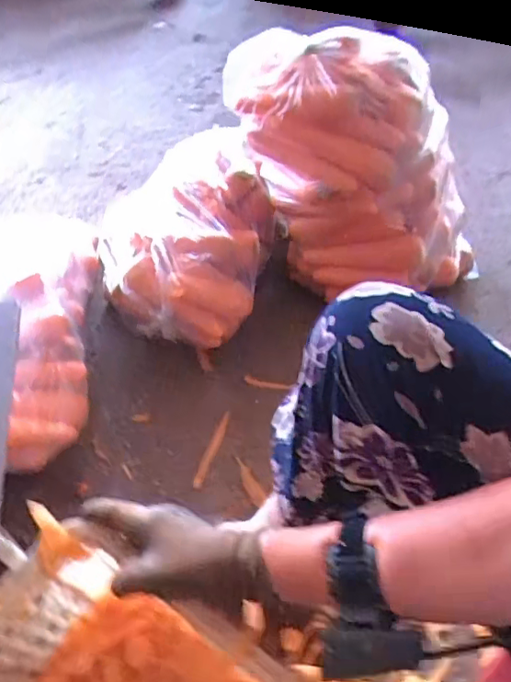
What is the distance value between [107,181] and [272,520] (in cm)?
101.9

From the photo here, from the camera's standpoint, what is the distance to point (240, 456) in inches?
34.06

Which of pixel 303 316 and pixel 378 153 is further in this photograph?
pixel 303 316

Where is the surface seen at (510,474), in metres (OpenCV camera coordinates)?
(0.181, 0.095, 0.387)

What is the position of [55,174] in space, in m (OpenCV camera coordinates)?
(-0.482, -0.402, 1.317)

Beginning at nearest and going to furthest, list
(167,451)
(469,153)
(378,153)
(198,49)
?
(378,153) < (167,451) < (469,153) < (198,49)

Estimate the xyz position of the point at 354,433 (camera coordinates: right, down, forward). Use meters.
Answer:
(0.080, 0.075, 0.442)

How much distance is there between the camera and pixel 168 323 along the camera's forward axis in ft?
2.948

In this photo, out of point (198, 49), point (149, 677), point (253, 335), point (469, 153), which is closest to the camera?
point (149, 677)

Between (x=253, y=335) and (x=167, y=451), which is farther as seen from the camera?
(x=253, y=335)

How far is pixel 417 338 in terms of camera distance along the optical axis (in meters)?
0.413

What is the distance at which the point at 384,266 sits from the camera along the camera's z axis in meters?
0.925

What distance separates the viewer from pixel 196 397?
930 mm

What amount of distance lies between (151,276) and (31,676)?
1.771ft

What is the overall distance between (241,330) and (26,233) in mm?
503

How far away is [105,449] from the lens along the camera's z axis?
85.7 cm

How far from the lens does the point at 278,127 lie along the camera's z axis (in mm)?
814

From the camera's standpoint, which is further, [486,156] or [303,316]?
[486,156]

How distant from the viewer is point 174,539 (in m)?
0.427

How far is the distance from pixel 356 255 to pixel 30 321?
0.522 m

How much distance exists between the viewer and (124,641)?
0.571 meters

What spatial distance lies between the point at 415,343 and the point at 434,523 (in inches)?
5.07

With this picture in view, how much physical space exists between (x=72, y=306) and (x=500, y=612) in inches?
29.56
